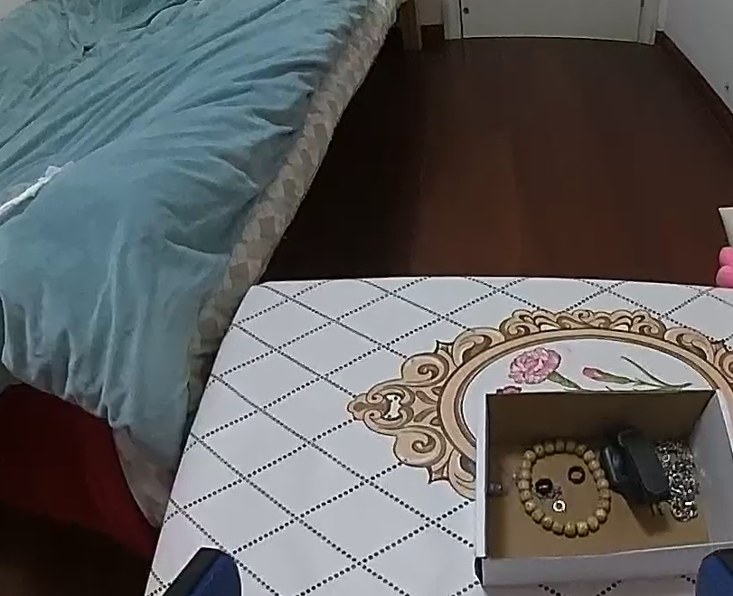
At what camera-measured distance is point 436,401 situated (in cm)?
46.2

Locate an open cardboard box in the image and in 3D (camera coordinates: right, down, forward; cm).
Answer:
(729,473), at (24.2, 11.2, 30.0)

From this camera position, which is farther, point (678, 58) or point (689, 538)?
point (678, 58)

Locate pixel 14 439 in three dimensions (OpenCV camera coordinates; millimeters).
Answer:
(-447, 148, 574)

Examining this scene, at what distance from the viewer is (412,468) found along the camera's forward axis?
1.386 ft

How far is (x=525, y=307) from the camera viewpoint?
0.519m

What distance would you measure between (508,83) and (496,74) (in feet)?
0.351

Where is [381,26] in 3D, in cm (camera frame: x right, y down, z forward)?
(1.3, -71.3, 133.5)

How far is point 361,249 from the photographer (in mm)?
1332

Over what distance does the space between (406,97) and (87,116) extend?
127.7 cm

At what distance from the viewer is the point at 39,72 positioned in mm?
1399

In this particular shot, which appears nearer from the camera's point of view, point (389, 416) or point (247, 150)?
point (389, 416)

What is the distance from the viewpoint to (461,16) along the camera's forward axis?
2.230 m

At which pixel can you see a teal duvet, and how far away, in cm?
[52, 228], 48.0 cm

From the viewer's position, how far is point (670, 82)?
1829 millimetres

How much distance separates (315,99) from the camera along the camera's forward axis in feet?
3.098

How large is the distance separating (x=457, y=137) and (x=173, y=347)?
135.5cm

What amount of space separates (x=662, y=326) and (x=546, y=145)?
1.217 metres

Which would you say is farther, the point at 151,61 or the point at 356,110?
the point at 356,110

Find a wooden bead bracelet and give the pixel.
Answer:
(566, 515)
